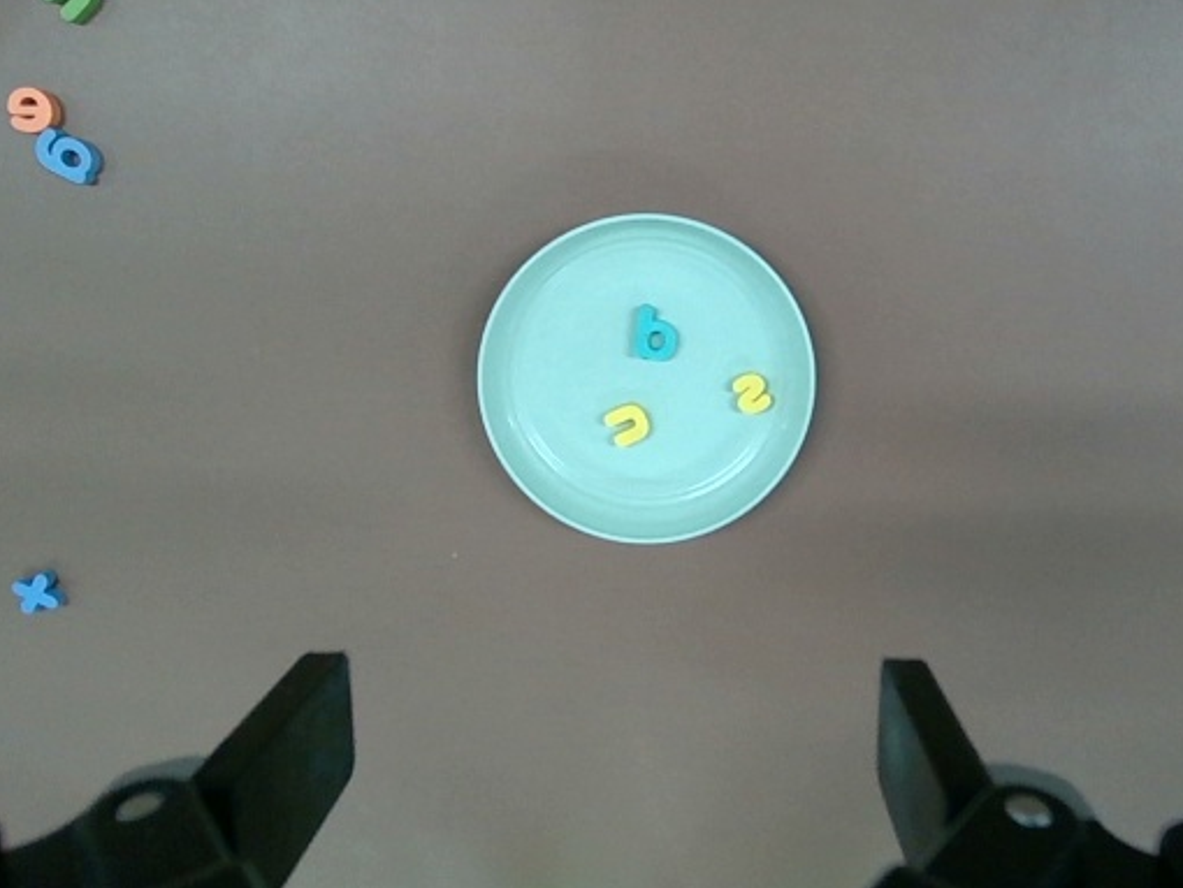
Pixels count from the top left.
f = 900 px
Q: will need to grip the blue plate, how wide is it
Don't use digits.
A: twenty centimetres
